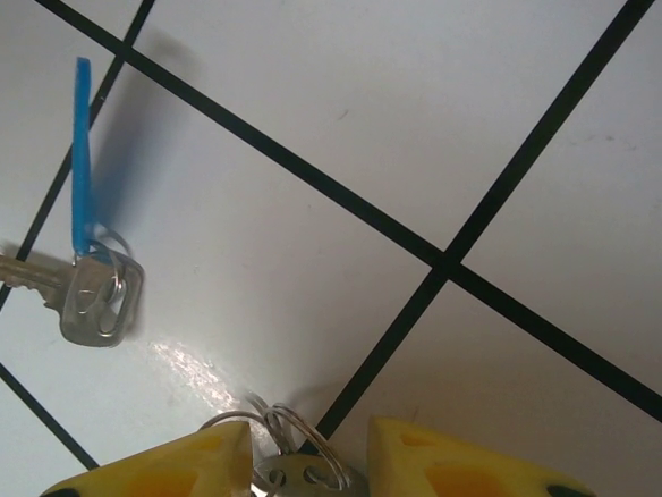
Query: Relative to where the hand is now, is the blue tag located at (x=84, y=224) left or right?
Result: Left.
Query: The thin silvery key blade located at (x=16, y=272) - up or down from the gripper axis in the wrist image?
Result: Up.
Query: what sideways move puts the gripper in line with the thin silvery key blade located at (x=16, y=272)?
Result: 84 millimeters to the left.
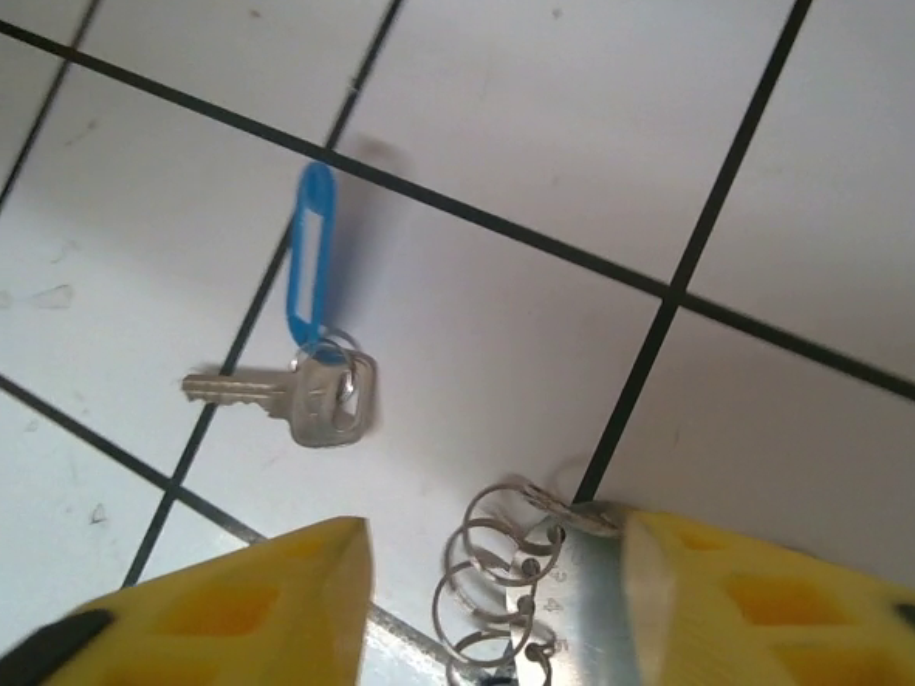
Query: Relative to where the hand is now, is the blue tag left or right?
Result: Left.
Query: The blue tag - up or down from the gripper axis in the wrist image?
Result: Up.
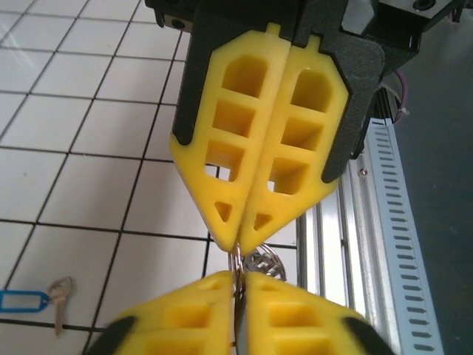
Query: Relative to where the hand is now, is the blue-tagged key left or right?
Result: Left.
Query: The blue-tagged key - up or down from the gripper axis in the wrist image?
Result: Down.
